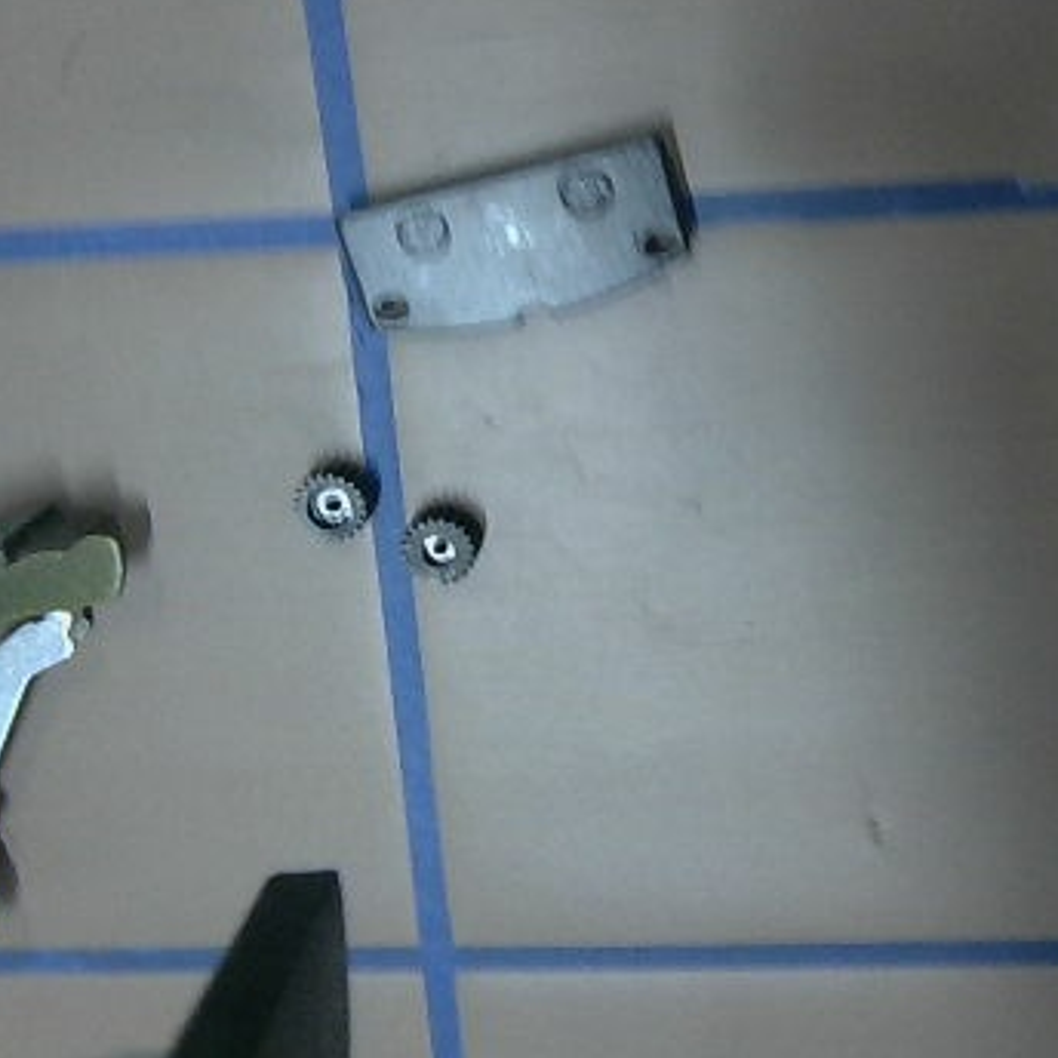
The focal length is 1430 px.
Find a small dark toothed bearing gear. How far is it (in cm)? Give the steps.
Pixel: (444, 536)
Endpoints: (433, 577), (453, 506)
Apparent span = sqrt((453 - 433)**2 + (577 - 506)**2) = 74 px
Actual span ~ 2.1 cm
Distance = focal length * actual span / apparent span = 1430 * 2.1 / 74 = 40.6 cm
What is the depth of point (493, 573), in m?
0.415
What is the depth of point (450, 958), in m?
0.455
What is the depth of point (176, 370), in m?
0.402
